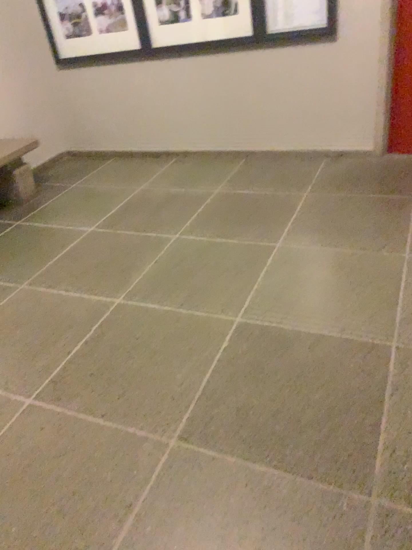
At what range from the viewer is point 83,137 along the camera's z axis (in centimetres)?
444

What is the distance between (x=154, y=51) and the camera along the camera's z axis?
12.3 ft

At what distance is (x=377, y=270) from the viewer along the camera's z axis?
2.29 m

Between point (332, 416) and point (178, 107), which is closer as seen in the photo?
point (332, 416)

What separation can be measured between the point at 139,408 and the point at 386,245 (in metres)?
1.57

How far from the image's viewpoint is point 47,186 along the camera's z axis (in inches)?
161

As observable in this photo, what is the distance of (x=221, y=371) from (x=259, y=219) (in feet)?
4.38

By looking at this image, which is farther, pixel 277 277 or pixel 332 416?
pixel 277 277

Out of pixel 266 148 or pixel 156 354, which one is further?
pixel 266 148

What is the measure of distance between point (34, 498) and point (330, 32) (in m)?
3.23

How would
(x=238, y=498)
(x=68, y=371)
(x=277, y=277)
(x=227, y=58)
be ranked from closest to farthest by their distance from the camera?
(x=238, y=498), (x=68, y=371), (x=277, y=277), (x=227, y=58)

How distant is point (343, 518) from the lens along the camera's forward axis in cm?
132

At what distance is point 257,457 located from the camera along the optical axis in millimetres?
1517

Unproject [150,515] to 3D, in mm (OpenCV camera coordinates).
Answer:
(-170, 764, 1411)

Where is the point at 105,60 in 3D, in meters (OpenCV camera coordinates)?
(-0.87, -1.81, 3.94)

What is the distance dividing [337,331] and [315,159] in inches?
78.6

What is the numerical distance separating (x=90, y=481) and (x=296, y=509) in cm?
69

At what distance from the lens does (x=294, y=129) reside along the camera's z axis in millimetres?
3615

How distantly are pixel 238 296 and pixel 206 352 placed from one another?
1.37ft

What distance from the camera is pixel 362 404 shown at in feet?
5.40

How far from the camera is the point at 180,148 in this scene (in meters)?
4.12

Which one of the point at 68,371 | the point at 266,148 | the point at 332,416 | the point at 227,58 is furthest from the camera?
the point at 266,148

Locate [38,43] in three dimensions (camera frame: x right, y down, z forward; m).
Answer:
(-1.52, -2.07, 4.16)
